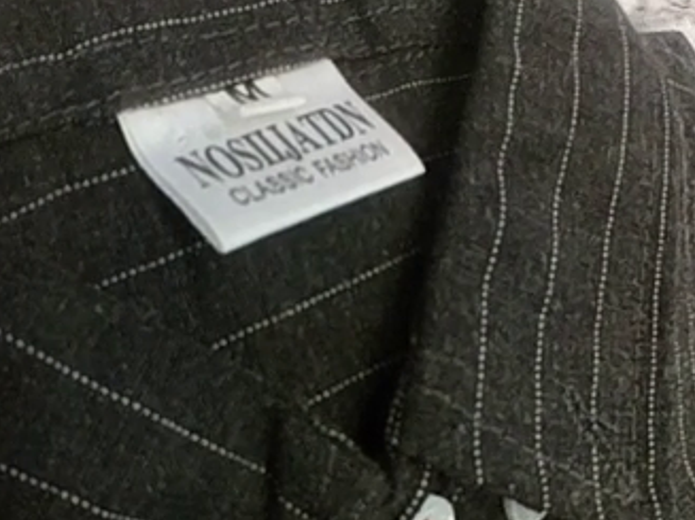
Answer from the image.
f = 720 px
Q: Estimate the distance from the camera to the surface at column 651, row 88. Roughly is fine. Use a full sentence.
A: In this image, the depth of the surface at column 651, row 88 is roughly 0.15 m.
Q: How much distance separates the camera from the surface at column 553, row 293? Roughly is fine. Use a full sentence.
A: The estimated depth of the surface at column 553, row 293 from the camera is 0.12 m.
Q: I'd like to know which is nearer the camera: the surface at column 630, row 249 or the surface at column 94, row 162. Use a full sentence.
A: Between the surface at column 94, row 162 and the surface at column 630, row 249, the nearer to the camera turns out to be the surface at column 94, row 162.
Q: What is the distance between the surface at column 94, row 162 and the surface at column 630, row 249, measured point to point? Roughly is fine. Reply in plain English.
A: Straight-line distance, the surface at column 94, row 162 to the surface at column 630, row 249: 0.09 m.
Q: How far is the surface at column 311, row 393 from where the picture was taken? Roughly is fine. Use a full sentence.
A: Looking through the camera, the surface at column 311, row 393 is about 0.10 m away.
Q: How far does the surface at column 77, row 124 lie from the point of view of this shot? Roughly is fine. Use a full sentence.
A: The z-distance from the camera to the surface at column 77, row 124 is 0.09 m.
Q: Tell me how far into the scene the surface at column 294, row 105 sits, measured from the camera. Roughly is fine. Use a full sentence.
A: From the look of it, the surface at column 294, row 105 is 0.11 m from the camera.
